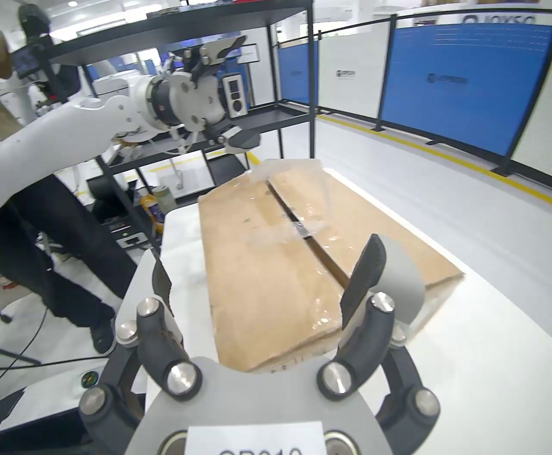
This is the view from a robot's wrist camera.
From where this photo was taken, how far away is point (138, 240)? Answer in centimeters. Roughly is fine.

About 137 centimeters from the camera.

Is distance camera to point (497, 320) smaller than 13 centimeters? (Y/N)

N

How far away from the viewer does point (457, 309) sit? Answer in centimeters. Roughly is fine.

32 centimeters or so.

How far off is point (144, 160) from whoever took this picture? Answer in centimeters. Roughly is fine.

Somewhere near 65 centimeters.

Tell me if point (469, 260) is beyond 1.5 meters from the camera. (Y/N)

N

